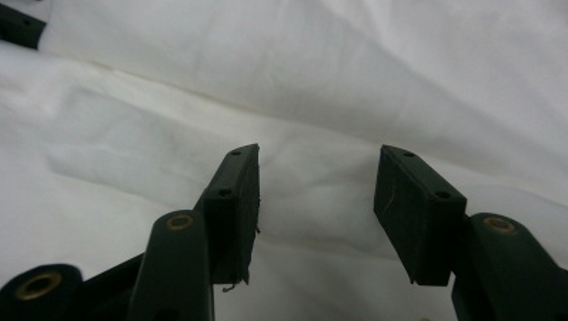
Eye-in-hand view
The front-to-back separation from the point at (371, 248) back to the point at (66, 240) is 2.9 cm.
The point at (560, 134) sits 14.9 cm from the camera.
From the lens, the point at (308, 80) is about 16.6 cm away.
Along the camera's viewing axis, the point at (411, 217) is 8.0 cm out.
The scene depth at the point at (368, 278) is 11.5 cm.
In this image, the depth of the point at (396, 234) is roughly 8.9 cm.
